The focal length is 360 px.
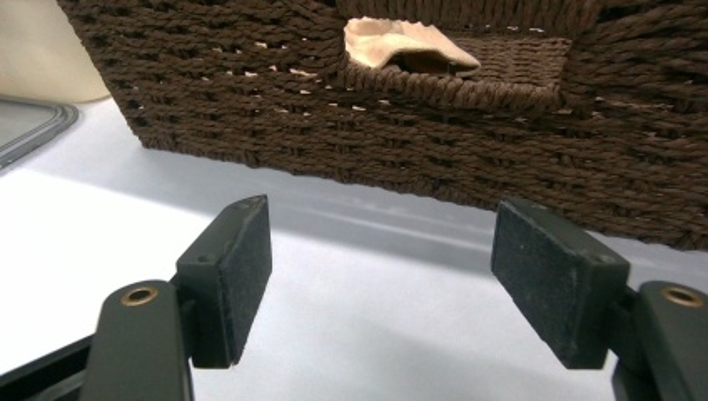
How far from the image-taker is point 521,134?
146 millimetres

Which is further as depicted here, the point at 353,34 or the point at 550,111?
the point at 353,34

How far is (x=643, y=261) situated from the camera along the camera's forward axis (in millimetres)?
147

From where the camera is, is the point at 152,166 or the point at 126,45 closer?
the point at 126,45

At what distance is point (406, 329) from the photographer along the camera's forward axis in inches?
5.13

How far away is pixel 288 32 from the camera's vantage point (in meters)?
0.14

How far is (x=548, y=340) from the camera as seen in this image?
76mm

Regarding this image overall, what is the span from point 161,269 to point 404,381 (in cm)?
11.0

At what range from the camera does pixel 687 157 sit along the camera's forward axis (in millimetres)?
129

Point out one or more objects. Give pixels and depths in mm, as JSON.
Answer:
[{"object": "wicker basket", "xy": [351, 126], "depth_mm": 173}]

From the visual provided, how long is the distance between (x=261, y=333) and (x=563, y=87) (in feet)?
0.45

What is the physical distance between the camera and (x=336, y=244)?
162 mm

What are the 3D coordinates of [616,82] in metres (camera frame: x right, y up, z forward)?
(0.085, 0.038, 0.116)

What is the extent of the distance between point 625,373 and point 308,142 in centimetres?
15.2

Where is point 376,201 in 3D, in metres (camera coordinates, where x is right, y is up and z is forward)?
(0.012, -0.001, 0.182)

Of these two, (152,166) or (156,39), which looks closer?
(156,39)

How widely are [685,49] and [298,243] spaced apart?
14.9cm

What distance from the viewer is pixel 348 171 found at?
0.609 feet
